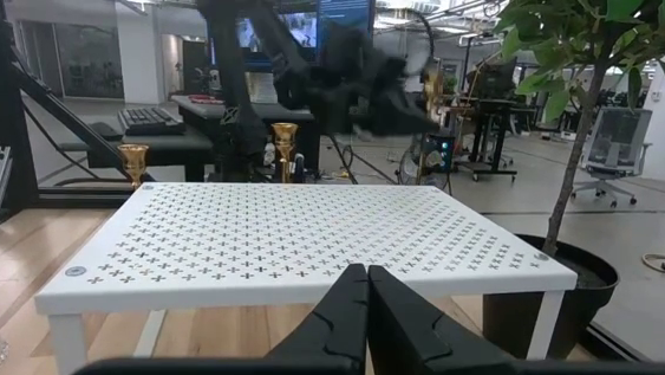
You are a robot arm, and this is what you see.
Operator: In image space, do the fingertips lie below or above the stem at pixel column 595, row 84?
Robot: below
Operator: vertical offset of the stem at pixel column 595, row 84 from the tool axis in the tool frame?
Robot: up by 1.8 inches
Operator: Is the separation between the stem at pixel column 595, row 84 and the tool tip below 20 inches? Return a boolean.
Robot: true
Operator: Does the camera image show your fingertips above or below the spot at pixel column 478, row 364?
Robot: above
